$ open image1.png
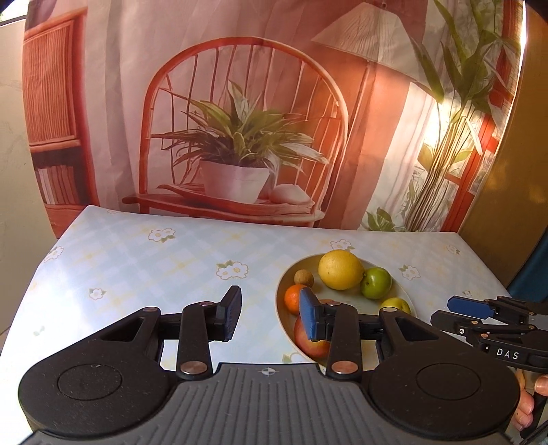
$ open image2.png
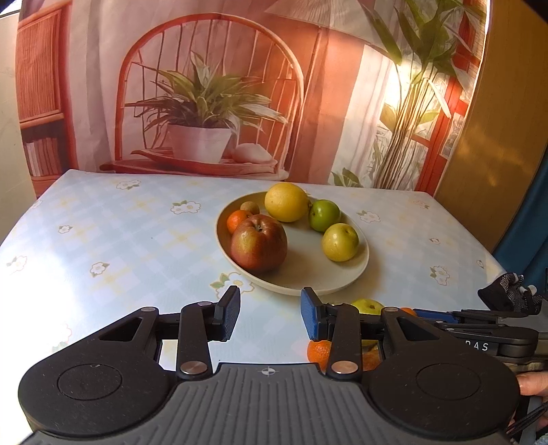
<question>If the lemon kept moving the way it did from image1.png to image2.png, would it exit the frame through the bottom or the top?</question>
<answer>the top</answer>
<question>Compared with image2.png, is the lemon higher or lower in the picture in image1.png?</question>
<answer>lower</answer>
